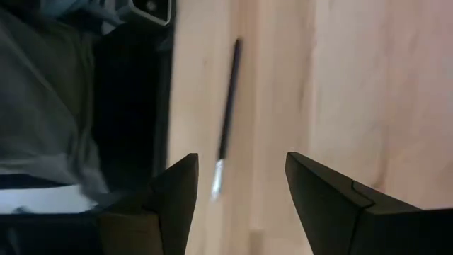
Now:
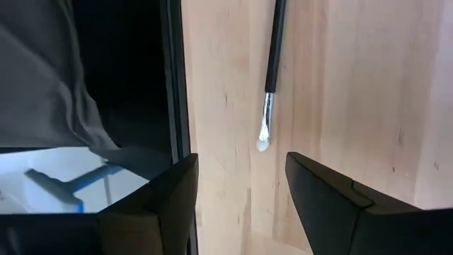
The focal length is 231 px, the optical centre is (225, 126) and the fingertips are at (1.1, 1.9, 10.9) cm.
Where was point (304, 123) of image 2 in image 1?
[242, 173]
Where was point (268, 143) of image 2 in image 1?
[218, 192]
